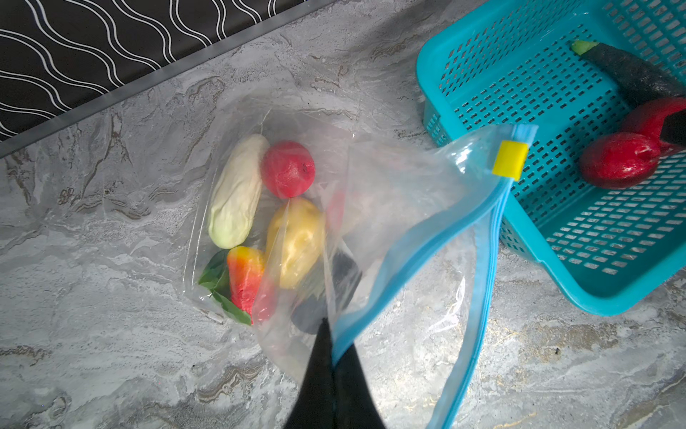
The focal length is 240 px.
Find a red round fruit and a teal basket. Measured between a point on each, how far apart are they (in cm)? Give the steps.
Red round fruit: pixel (287, 167), depth ≈ 26.5 cm
Teal basket: pixel (501, 70), depth ≈ 32.2 cm
Difference in the image plane ≈ 30.5 cm
Depth difference = 32.2 − 26.5 = 5.7 cm
Total distance = √(difference in the image plane² + depth difference²) = √(30.5² + 5.7²) = 31.0 cm
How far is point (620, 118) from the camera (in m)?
0.314
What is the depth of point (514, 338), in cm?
28.4
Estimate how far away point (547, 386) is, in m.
0.277
